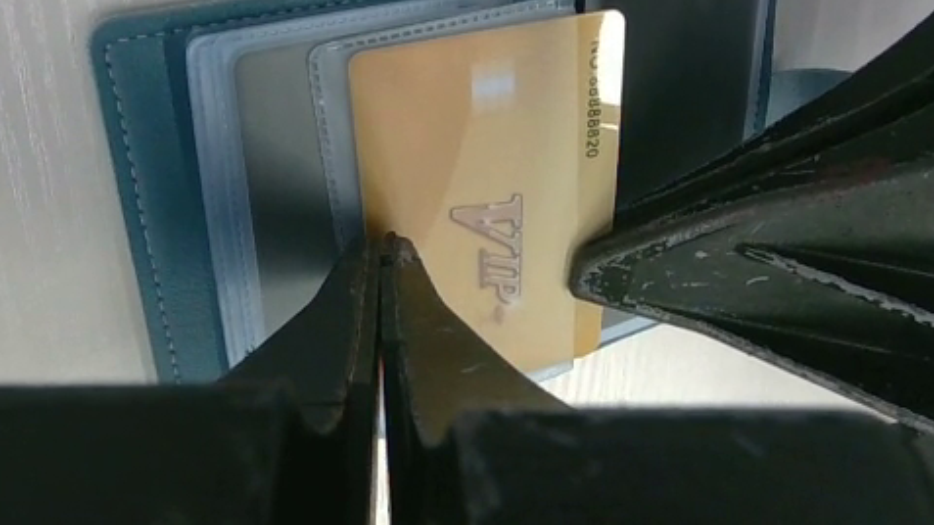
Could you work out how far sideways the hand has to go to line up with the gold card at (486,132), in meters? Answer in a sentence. Lining my fingers up with the gold card at (486,132) takes a sideways move of 0.021 m to the right.
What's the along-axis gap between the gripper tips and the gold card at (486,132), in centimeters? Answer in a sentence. The forward offset of the gold card at (486,132) from the gripper's fingertips along the gripper's axis is 2.2 cm.
